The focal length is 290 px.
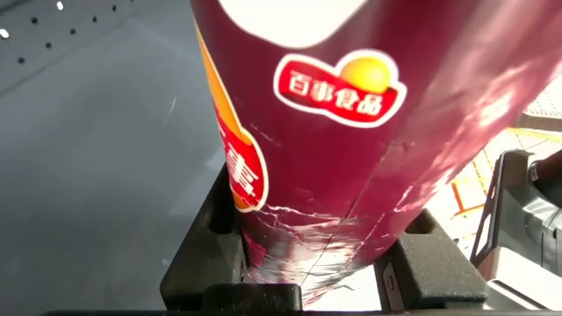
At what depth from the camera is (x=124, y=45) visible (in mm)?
253

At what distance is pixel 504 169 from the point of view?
0.460m

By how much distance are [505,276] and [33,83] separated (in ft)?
1.682

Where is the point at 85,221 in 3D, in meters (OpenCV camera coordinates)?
(-0.123, 0.037, 0.184)

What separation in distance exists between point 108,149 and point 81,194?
3.6 centimetres

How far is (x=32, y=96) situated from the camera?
0.207m

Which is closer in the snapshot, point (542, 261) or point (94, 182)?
point (94, 182)

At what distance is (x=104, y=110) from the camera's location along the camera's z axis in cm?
22.0

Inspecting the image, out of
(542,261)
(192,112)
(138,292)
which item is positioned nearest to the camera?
(138,292)

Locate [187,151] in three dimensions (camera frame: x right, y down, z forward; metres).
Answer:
(-0.072, -0.009, 0.228)

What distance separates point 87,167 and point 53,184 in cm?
2.2

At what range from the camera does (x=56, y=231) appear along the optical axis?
0.581 ft

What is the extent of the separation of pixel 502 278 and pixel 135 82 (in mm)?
452

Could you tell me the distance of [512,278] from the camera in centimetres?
35.0

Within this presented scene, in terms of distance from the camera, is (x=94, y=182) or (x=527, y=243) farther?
(x=527, y=243)

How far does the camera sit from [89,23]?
23.6cm

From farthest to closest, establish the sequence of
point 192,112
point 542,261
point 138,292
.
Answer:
1. point 542,261
2. point 192,112
3. point 138,292

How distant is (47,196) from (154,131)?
0.080m

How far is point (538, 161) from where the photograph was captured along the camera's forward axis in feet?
1.442

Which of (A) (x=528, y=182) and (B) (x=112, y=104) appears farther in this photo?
(A) (x=528, y=182)

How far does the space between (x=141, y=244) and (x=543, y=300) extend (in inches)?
17.48

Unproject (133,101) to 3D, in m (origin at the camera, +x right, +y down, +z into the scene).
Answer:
(-0.117, -0.049, 0.232)

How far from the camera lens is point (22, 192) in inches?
7.11
